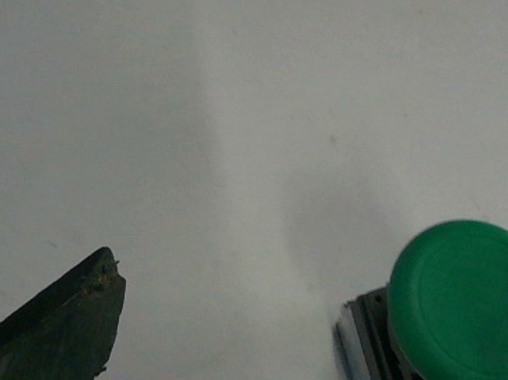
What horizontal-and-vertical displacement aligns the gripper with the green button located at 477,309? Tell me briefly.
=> 2.7 cm right and 1.6 cm down should do it.
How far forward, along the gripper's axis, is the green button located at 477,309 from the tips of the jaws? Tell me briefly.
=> Looks like 0.6 cm.
